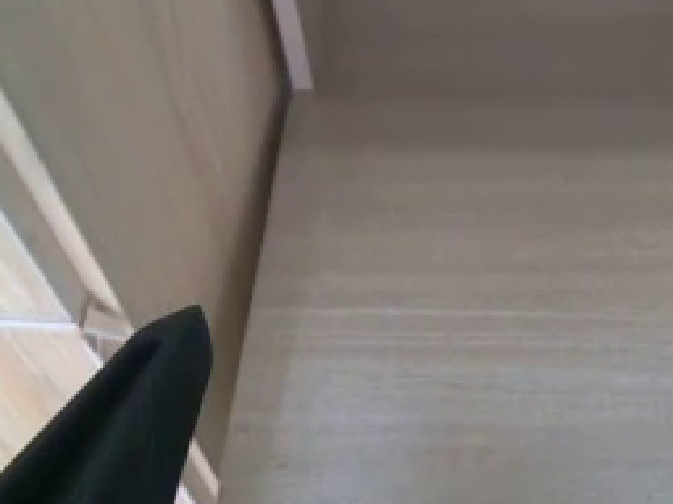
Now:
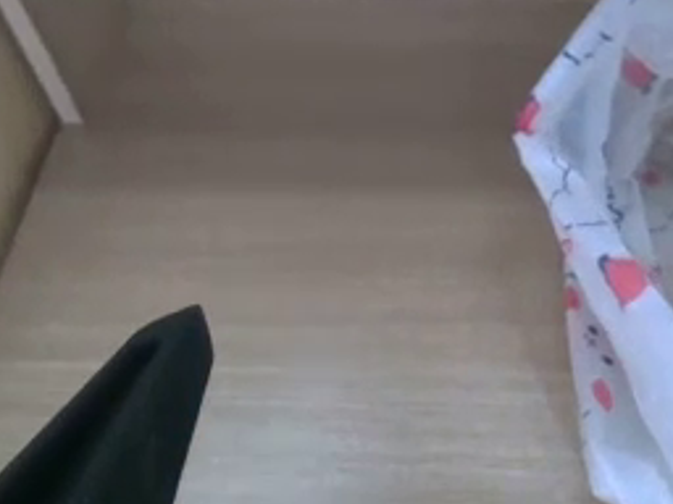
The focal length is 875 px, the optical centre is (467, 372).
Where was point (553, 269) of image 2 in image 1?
out of view
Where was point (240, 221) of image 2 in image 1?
[487, 179]
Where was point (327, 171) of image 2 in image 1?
[560, 133]
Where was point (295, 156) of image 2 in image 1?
[526, 119]
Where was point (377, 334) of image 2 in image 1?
[642, 280]
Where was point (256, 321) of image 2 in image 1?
[524, 269]
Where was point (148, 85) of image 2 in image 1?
[369, 55]
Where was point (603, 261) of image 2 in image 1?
out of view
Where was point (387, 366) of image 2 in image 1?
[658, 309]
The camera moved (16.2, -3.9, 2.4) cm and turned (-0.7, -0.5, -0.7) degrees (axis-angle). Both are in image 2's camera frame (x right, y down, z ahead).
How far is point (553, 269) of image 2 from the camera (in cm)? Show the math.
In image 1: out of view, so can't triangulate
Estimated depth ≈ 52.5 cm
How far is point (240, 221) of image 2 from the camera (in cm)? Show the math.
In image 1: (487, 179)
Lens distortion: small
Without the rotation = (487, 179) rotated by (0.7, 0.5, 0.7) degrees = (497, 168)
Shift in x = 497 - 240 = 257 px
Pixels from centre = 497 - 467 = 30 px
Depth = (focal length * move right - pixels from centre * move ahead) / shift = (875 * 16.2 - 30 * 2.4) / 257 = (14175 - 72) / 257 = 14103 / 257 = 54.9 cm
